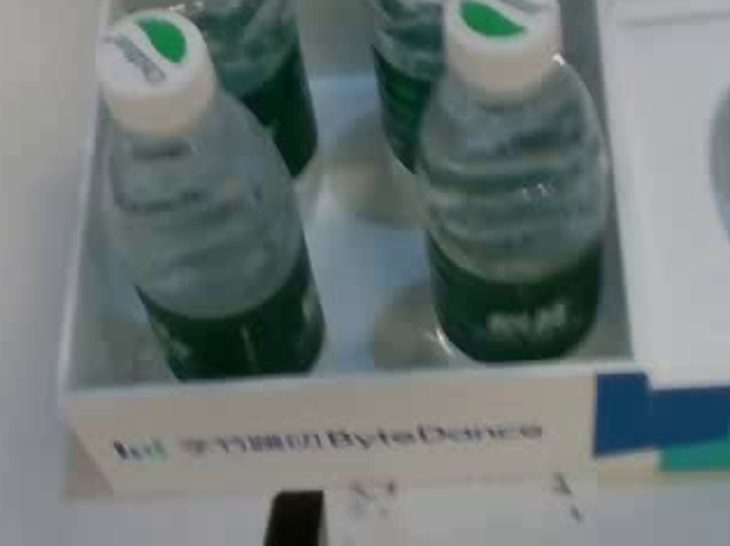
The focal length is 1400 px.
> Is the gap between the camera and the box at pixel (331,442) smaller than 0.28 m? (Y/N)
N
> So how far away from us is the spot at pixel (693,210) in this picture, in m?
It's roughly 0.471 m from the lens.
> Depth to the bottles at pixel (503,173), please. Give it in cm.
Estimated at 41.1 cm.
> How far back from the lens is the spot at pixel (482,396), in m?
Its depth is about 0.463 m.
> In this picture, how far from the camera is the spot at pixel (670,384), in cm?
Approximately 44.8 cm.
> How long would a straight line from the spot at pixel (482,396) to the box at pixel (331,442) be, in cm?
They're about 6.1 cm apart.
